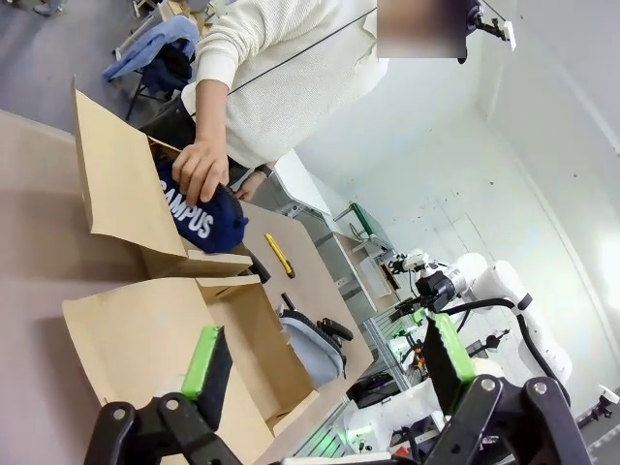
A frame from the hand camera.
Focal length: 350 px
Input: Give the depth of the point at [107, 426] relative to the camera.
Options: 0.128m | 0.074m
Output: 0.074m
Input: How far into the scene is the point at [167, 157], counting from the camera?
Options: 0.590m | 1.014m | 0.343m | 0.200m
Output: 0.590m
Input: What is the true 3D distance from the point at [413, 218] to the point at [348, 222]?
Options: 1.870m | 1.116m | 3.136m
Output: 1.116m
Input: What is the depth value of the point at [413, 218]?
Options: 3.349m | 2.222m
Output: 3.349m
